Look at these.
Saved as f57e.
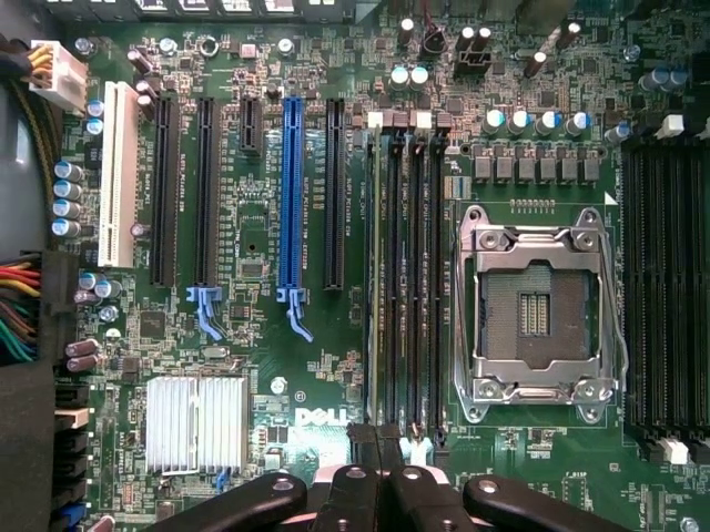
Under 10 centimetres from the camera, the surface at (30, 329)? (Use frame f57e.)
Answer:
No
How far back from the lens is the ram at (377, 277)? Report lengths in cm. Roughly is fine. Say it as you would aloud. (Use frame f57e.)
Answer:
Twenty-one centimetres
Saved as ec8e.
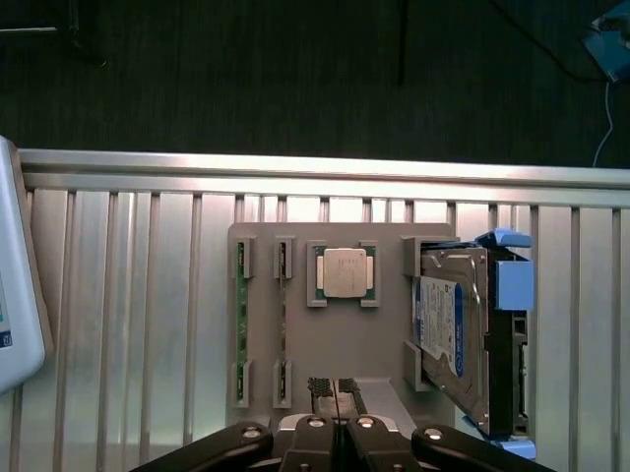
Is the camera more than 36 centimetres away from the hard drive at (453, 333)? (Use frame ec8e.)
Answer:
No
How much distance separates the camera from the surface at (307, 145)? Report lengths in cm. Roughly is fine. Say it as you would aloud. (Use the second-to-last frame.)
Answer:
Twenty-one centimetres
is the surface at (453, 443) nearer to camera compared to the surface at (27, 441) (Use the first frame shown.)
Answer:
No
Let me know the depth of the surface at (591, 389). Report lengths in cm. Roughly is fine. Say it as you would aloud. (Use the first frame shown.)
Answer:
Twenty centimetres
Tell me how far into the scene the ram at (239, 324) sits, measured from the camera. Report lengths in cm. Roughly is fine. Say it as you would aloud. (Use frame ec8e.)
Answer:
Thirty-three centimetres
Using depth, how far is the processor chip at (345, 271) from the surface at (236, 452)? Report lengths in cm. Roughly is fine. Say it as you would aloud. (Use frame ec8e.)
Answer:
Twenty-five centimetres
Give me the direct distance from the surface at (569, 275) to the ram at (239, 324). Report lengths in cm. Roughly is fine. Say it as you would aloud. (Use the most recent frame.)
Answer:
Thirty-one centimetres
